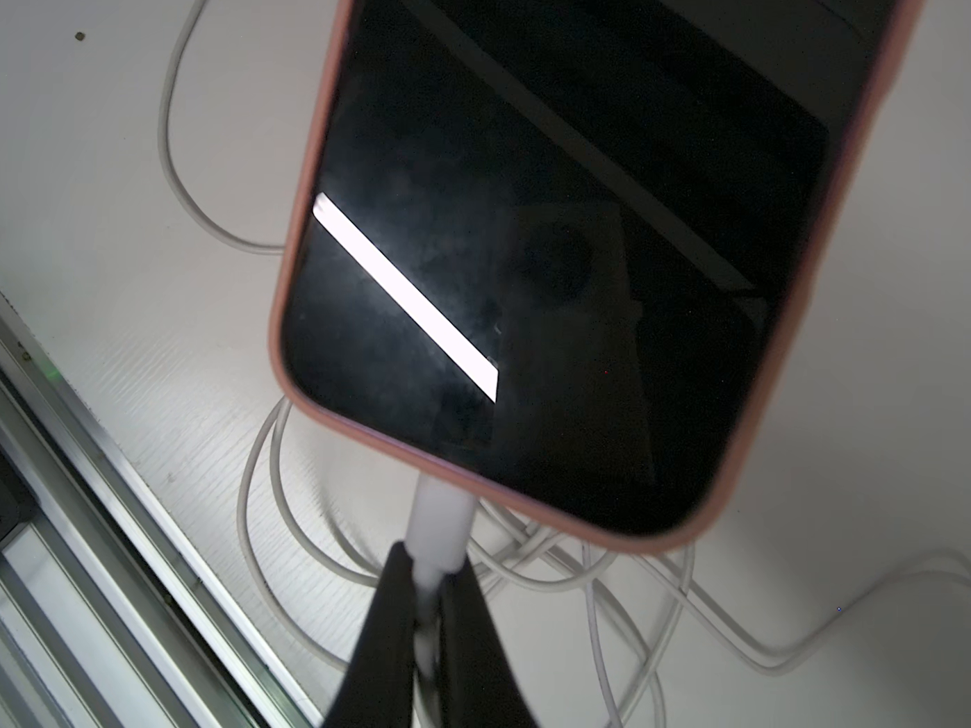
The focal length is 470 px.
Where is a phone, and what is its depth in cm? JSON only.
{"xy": [607, 78], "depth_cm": 7.0}
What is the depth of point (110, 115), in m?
0.321
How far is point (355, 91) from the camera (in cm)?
7.5
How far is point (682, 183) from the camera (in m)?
0.068
